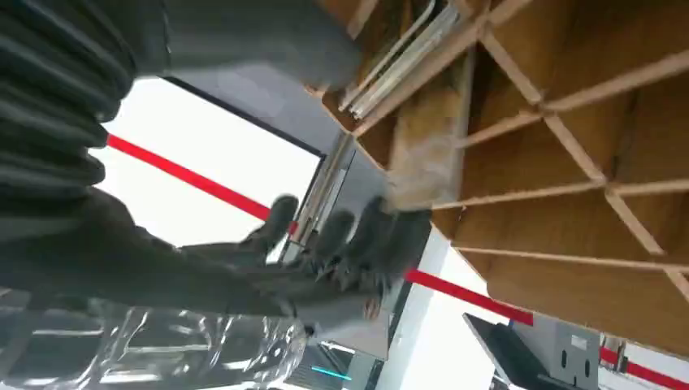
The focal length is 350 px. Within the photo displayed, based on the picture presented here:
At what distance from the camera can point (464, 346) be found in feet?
10.045

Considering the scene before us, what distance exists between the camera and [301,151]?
9.651 feet

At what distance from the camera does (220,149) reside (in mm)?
2769

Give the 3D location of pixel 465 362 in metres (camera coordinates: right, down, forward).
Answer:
(1.048, 1.438, 3.041)

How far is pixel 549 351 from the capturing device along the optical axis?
3.363 ft

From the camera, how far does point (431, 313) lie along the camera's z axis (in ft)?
9.882

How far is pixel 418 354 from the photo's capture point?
9.531 ft

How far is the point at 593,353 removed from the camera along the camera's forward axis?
106.1cm

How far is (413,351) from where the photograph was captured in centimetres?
289.9

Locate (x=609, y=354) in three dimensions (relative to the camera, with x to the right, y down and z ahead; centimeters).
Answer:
(106.8, 63.5, 140.6)

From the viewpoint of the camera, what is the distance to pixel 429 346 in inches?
116.13
